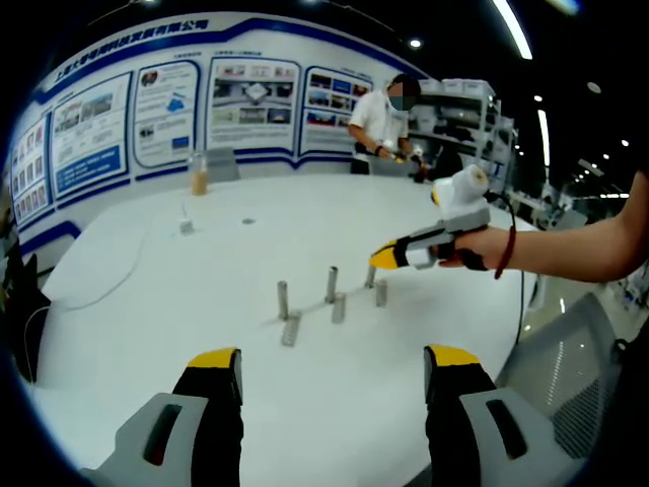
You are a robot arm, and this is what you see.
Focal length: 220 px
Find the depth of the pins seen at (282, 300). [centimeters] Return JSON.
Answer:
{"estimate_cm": 25.3}
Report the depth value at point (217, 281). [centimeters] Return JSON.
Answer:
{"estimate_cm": 32.0}
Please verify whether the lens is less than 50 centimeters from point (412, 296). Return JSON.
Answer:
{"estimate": true}
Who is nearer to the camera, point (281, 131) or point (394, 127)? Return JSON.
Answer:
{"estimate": "point (394, 127)"}
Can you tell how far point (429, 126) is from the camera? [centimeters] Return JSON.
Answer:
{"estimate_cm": 214.5}
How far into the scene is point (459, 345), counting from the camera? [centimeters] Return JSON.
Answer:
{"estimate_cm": 24.0}
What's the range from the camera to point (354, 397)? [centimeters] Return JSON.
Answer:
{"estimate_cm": 18.2}
